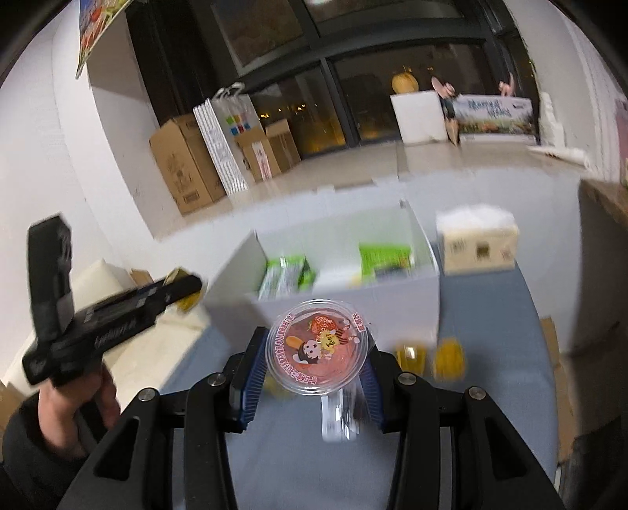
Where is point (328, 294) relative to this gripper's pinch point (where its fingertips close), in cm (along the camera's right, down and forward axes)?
(1.7, -1.4, 10.3)

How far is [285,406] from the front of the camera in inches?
10.22

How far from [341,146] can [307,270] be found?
0.721m

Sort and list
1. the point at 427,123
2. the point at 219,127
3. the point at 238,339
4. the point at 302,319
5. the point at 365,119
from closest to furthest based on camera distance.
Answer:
the point at 302,319
the point at 238,339
the point at 427,123
the point at 219,127
the point at 365,119

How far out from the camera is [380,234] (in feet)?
1.298

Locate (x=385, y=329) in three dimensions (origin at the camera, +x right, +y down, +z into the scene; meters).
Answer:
(0.083, 0.064, 0.249)

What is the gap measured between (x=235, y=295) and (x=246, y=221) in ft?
1.014

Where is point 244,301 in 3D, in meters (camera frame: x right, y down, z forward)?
(-0.073, 0.034, 0.262)

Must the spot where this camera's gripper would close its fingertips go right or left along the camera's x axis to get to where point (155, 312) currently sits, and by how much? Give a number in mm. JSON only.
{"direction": "left", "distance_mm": 108}

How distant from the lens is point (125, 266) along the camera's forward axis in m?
1.094

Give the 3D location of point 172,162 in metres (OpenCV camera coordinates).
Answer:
(-0.545, -0.435, 0.780)

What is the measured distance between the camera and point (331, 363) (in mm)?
98

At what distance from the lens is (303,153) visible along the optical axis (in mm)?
1007

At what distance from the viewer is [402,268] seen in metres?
0.315

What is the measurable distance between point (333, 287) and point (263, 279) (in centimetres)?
24.8

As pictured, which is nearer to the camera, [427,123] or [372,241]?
[372,241]

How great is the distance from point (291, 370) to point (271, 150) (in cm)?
85.1

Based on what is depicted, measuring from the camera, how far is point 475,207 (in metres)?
0.287

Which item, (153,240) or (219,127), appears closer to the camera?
(219,127)

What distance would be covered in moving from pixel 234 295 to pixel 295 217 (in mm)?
273

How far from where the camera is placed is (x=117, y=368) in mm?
811

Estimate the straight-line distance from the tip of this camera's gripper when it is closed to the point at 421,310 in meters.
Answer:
0.148

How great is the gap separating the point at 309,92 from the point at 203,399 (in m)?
1.093

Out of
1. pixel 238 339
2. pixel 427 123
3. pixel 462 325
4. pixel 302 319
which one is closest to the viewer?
pixel 302 319

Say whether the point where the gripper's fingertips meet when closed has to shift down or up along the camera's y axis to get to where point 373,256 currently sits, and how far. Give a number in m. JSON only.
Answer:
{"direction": "up", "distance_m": 0.058}

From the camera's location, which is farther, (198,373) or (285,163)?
(285,163)

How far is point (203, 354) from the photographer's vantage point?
38.1cm
